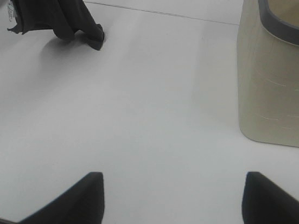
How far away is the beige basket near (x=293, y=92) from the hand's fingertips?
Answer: Approximately 27.6 centimetres.
